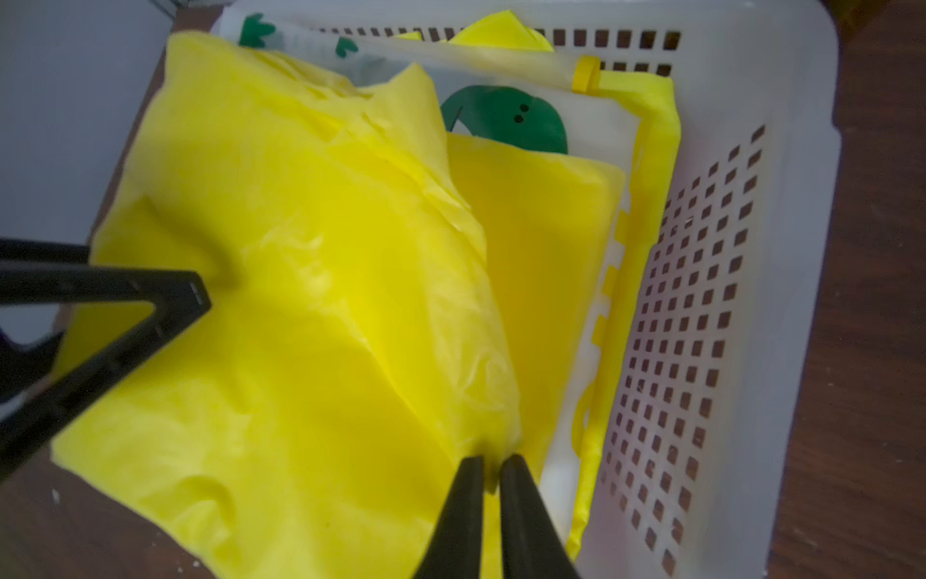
How far is it from the fingertips to the basket at x=692, y=455? (in inches) Round it.
3 in
